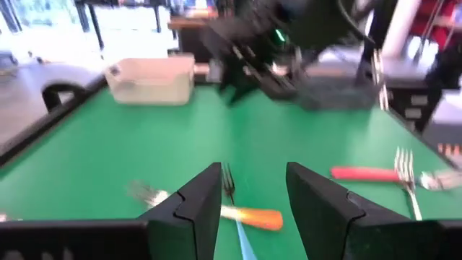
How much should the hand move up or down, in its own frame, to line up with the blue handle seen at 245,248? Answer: Go 15.2 cm down.
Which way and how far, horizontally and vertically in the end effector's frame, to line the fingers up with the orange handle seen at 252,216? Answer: Move 1.3 cm right and 14.0 cm down.
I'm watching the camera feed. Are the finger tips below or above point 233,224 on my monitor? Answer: In the picture, the finger tips are above point 233,224.
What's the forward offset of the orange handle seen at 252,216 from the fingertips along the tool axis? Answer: Still 13.8 cm.
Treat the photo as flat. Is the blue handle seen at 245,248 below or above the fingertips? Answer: In the photo, the blue handle seen at 245,248 is below the fingertips.
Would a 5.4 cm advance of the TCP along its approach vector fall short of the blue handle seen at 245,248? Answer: yep
